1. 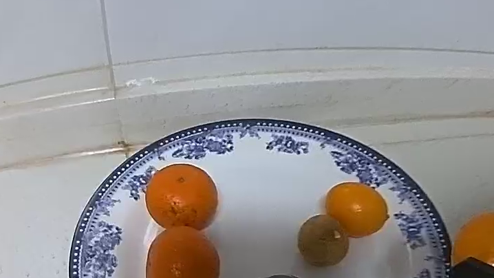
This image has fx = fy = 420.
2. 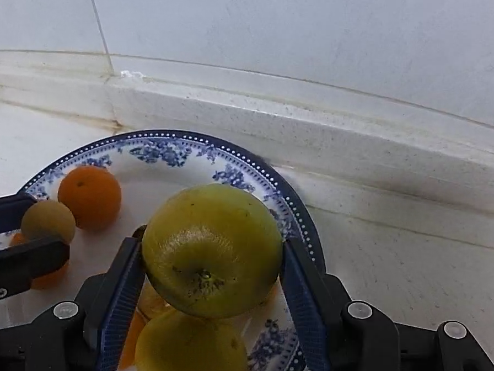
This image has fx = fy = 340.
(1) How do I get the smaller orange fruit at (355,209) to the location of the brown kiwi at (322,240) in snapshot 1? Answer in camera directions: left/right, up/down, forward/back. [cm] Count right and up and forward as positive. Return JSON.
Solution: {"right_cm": -2.1, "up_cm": -1.6, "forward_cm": -1.6}
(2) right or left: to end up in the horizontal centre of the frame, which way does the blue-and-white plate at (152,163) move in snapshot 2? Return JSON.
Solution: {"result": "right"}
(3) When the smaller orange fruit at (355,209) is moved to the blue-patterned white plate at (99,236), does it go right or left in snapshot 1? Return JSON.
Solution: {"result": "left"}
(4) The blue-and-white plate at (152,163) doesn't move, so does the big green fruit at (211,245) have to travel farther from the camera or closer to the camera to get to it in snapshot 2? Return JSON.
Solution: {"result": "farther"}
